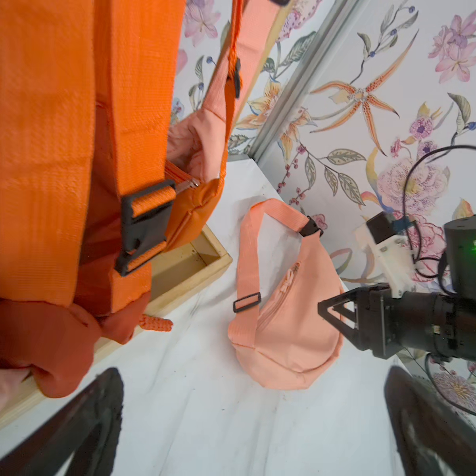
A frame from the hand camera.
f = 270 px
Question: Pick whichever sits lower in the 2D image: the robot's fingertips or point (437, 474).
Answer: Point (437, 474).

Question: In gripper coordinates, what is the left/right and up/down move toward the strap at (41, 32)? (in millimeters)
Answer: Left 75 millimeters; up 104 millimeters.

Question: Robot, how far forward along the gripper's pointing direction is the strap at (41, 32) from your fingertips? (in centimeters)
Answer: 5.1 centimeters.

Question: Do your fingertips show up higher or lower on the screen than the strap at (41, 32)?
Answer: Lower.

